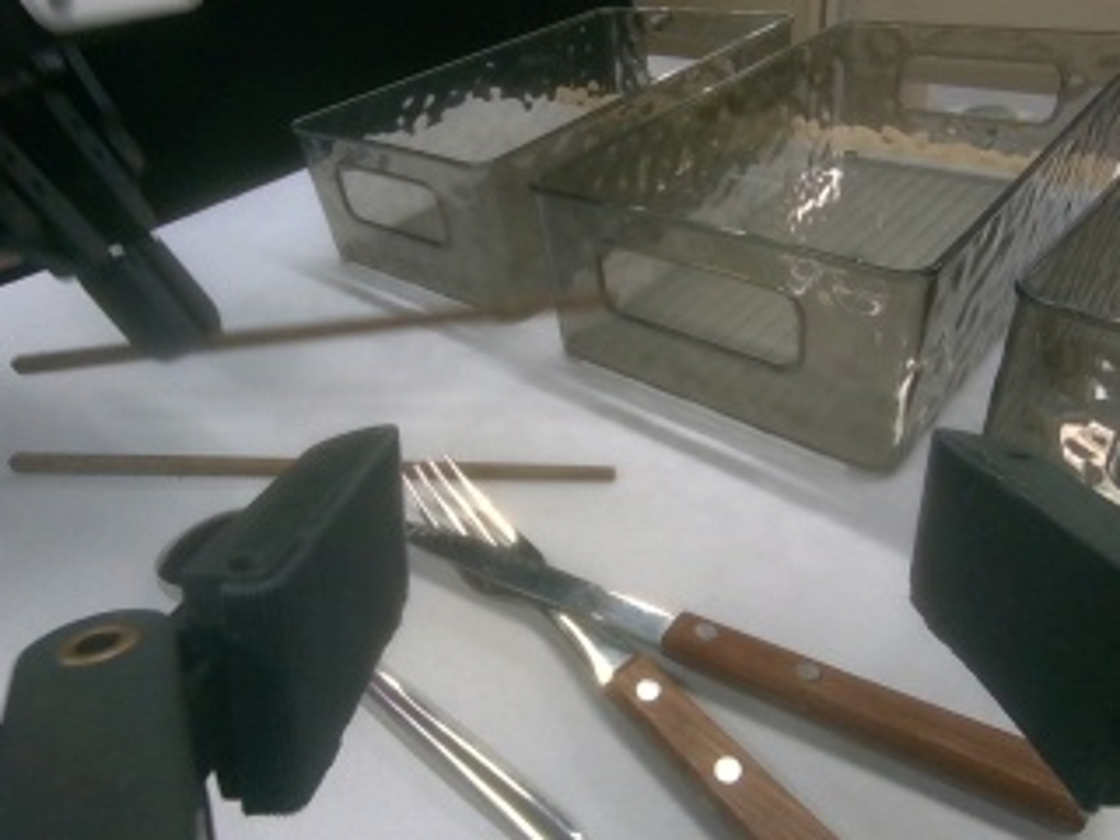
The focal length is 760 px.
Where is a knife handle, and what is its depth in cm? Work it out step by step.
Position in the image: (992, 761)
Edges: (868, 742), (891, 691)
Span in pixels = sqrt((891 - 868)**2 + (742 - 691)**2) = 56 px
True span ~ 1.3 cm
Distance = focal length * true span / span in pixels = 760 * 1.3 / 56 = 17.6 cm
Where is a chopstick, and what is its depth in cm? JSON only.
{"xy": [26, 463], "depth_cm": 31.5}
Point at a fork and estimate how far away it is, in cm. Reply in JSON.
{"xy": [638, 698], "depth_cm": 18.7}
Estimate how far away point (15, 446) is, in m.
0.329
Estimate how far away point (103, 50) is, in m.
0.574
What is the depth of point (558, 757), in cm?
19.1
